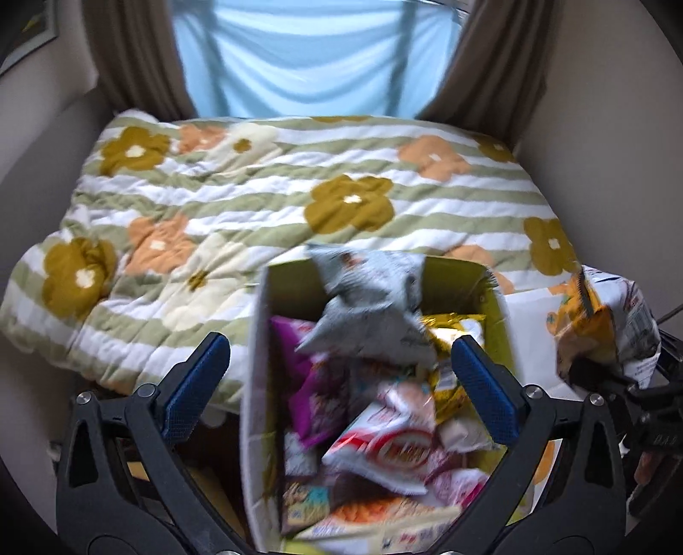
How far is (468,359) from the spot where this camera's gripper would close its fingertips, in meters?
0.07

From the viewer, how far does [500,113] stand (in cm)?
99.1

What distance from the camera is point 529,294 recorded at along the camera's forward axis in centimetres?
41.2

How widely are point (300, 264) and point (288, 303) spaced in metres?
0.05

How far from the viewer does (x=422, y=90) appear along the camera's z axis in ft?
3.35

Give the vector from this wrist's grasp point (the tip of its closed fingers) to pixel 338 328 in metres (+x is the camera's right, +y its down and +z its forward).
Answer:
(0.000, 0.017, 0.082)

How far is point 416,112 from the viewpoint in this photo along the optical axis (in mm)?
1127

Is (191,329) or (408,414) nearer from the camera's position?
(408,414)

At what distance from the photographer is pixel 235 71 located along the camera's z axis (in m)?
0.92

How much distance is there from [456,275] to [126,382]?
68.2cm

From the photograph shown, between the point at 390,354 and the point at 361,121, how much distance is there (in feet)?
3.49

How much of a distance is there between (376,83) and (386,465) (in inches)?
52.42

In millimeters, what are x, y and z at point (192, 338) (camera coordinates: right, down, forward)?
(-311, 156, 481)

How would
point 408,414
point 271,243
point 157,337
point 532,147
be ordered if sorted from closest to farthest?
point 408,414, point 157,337, point 271,243, point 532,147

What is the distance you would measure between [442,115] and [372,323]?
1280 millimetres

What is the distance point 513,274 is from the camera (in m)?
0.65

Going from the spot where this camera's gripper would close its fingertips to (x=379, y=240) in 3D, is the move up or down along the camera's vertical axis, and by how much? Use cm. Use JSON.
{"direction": "up", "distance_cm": 10.1}

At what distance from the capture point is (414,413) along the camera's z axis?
171mm

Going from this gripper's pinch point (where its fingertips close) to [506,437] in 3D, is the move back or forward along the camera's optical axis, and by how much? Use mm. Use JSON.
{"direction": "back", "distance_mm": 71}

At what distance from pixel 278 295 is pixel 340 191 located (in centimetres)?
59.4

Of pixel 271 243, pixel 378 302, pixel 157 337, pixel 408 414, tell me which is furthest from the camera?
pixel 271 243

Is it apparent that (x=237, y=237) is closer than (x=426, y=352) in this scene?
No

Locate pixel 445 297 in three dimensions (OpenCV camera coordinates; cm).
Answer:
(12.9, 3.8, 29.7)

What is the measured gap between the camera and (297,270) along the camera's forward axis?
0.26 m

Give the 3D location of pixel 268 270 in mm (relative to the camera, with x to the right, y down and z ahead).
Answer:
(-69, 5, 249)

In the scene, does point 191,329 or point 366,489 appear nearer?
point 366,489

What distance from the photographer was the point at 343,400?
206 mm
